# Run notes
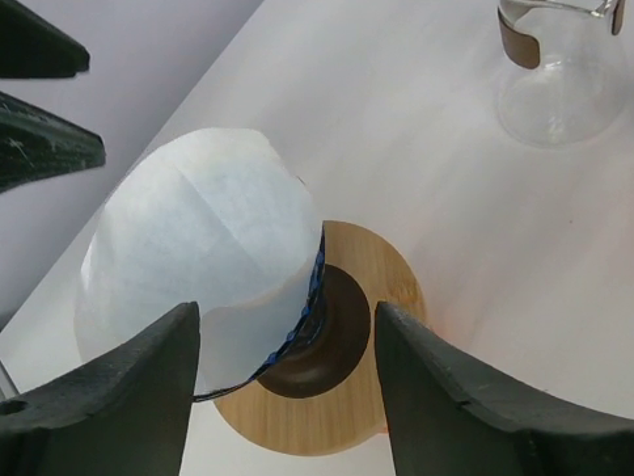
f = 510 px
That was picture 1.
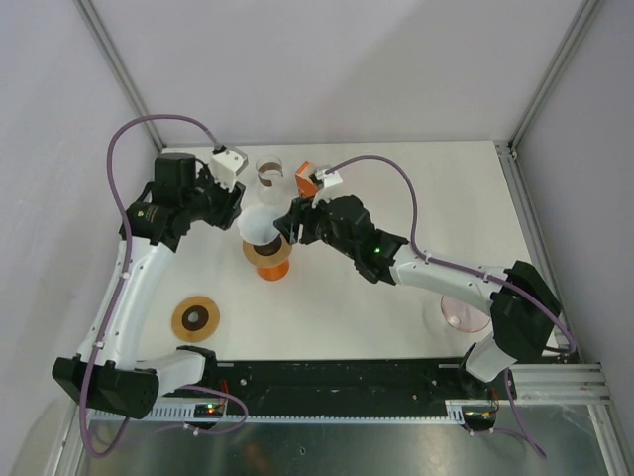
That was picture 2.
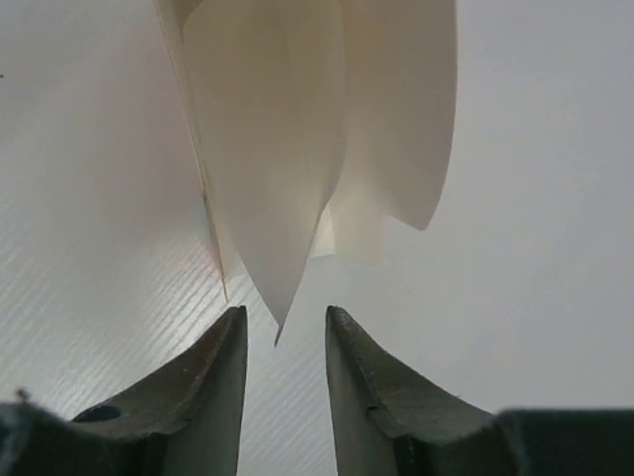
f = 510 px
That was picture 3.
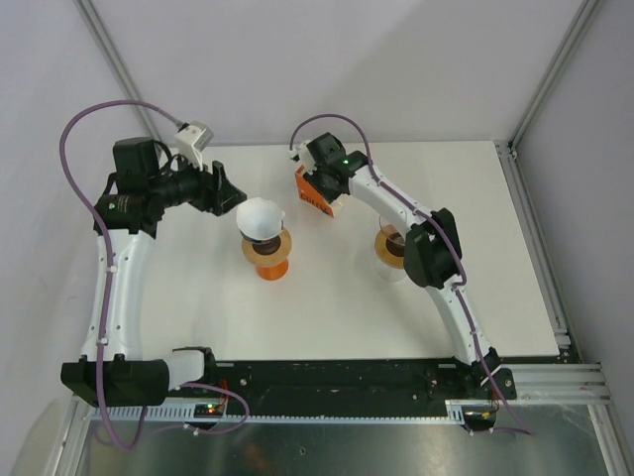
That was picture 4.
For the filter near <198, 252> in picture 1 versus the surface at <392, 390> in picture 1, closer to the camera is the surface at <392, 390> in picture 1.
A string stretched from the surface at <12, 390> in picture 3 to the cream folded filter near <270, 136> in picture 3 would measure 0.163 m.
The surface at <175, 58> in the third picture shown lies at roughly 0.211 m from the camera.
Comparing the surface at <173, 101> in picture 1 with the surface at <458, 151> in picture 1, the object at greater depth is the surface at <173, 101> in picture 1.
